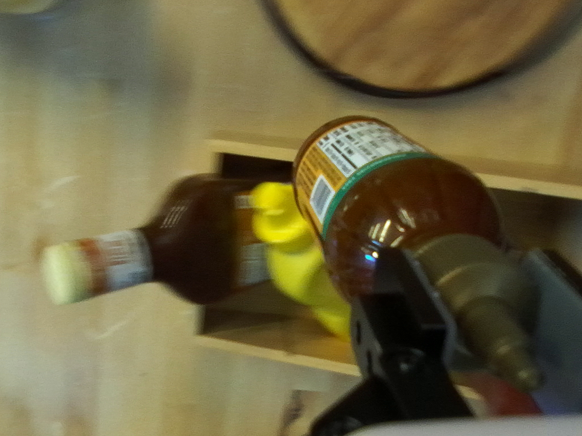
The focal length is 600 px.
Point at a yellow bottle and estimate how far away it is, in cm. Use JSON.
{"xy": [295, 257], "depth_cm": 37.2}
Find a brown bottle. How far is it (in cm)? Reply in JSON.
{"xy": [196, 250], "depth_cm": 36.6}
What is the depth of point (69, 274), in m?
0.326
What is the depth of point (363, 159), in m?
0.195
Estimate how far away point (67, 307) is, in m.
0.494
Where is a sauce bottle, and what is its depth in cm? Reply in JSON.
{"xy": [386, 195], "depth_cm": 17.7}
